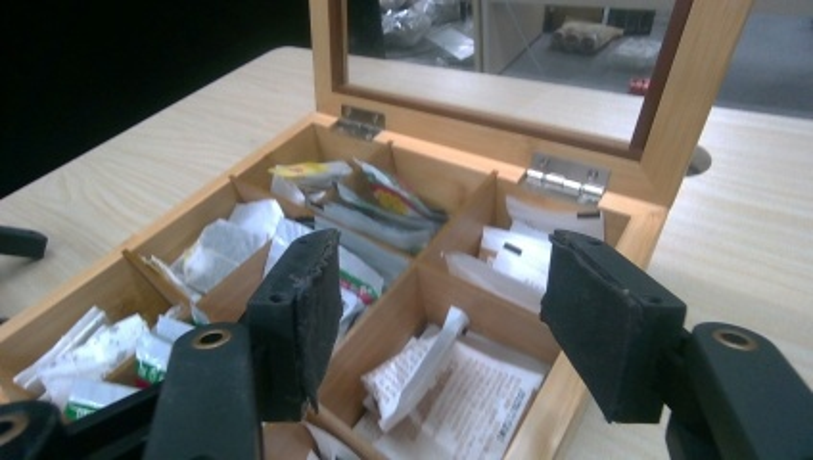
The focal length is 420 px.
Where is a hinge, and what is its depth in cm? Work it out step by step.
Pixel: (557, 177)
Endpoints: (528, 170), (604, 189)
Size in the image = sqrt((604 - 528)^2 + (189 - 170)^2) = 78 px
Physical size ≈ 3.7 cm
Depth = focal length * physical size / size in the image = 420 * 3.7 / 78 = 19.9 cm
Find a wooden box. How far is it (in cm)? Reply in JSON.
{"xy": [459, 148], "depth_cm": 23.3}
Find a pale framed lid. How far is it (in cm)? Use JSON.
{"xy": [464, 110], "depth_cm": 23.1}
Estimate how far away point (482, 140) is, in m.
0.223
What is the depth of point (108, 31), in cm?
77.9
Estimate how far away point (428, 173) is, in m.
0.242
